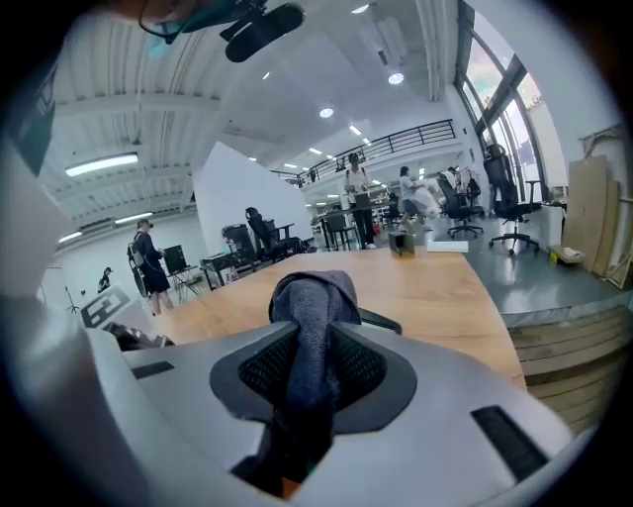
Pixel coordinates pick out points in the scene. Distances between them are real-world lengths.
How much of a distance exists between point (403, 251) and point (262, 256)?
10.976ft

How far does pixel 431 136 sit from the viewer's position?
149.51 inches

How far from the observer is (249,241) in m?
3.307

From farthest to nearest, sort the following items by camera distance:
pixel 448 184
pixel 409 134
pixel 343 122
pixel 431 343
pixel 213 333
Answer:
pixel 343 122
pixel 409 134
pixel 448 184
pixel 213 333
pixel 431 343

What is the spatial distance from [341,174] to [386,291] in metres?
6.442

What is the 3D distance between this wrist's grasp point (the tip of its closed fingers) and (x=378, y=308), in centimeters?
25.6

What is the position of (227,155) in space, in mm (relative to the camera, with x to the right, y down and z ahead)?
(-2222, -2366, 3043)

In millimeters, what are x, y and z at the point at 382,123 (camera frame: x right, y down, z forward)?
(2553, -4979, 4514)

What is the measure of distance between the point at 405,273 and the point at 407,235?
0.243 metres

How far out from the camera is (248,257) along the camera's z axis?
1787 millimetres

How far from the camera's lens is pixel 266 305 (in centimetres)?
43.1

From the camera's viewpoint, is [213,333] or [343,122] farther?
[343,122]

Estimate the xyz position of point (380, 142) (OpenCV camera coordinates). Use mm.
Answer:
(2546, -4364, 4970)

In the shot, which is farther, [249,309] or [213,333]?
[249,309]

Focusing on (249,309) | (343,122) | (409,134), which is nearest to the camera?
(249,309)

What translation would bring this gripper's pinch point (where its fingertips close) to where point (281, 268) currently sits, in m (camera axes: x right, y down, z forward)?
(-0.195, 0.050, 0.724)

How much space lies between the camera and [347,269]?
586 millimetres

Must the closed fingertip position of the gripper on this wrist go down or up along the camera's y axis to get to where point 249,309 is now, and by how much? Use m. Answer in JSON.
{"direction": "down", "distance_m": 0.128}

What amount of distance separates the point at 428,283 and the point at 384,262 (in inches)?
9.06

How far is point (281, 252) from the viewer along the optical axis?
243.5 cm

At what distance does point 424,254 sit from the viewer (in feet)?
1.709

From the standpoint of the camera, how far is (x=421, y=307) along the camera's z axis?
262 millimetres

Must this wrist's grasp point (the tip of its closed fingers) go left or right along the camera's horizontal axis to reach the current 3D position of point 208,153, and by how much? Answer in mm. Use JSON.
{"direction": "left", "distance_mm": 1909}

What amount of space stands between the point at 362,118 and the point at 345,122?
2.314 ft

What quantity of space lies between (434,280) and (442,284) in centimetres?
2.9

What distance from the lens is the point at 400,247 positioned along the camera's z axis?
2.078ft
